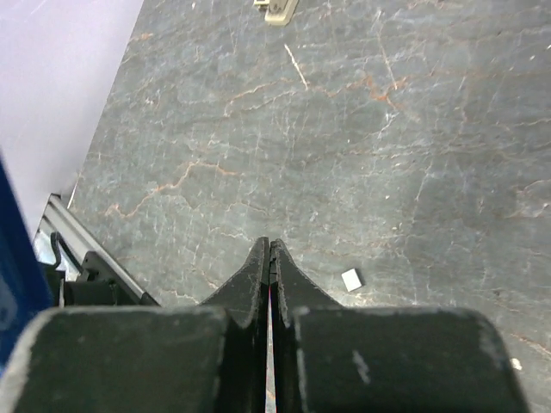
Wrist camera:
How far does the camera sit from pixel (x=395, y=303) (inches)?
10.0 in.
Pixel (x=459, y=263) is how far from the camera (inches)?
9.2 in.
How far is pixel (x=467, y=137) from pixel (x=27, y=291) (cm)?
27.1 cm.
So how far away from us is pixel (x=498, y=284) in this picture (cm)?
22.0 cm.
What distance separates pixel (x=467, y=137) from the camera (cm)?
24.5 cm.
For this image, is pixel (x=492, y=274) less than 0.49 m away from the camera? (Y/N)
Y.
